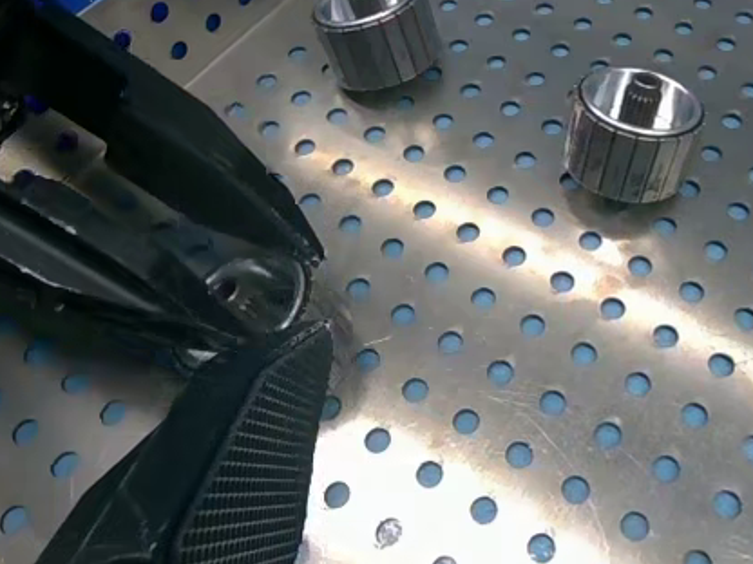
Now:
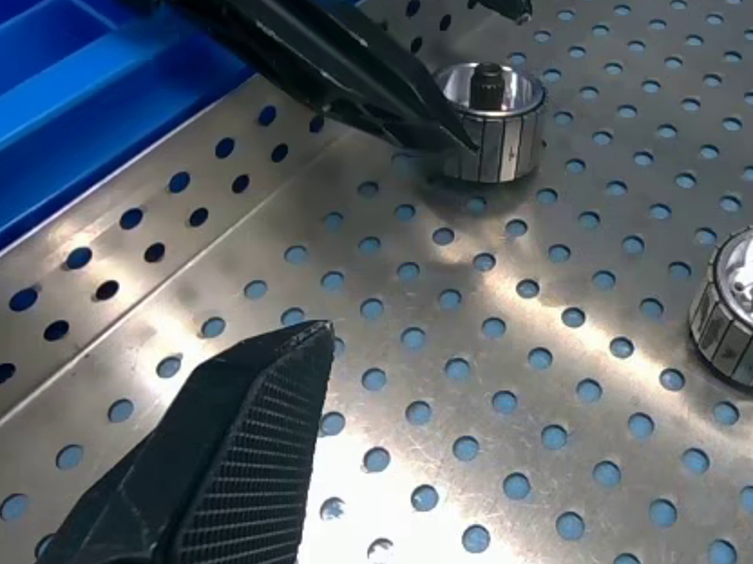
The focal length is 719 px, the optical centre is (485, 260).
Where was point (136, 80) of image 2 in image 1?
out of view
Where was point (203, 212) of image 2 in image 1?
hidden
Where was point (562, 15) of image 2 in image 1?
out of view
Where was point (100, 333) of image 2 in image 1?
hidden
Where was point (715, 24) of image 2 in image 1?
out of view
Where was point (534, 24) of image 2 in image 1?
out of view
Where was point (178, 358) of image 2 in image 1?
hidden
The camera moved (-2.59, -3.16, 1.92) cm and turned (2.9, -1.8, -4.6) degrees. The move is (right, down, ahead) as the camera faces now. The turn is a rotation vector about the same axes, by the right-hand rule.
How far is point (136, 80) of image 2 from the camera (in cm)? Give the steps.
In image 1: out of view, so can't triangulate
Depth ≈ 17.1 cm
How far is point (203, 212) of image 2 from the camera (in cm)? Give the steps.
In image 1: hidden, so can't triangulate
Depth ≈ 20.6 cm
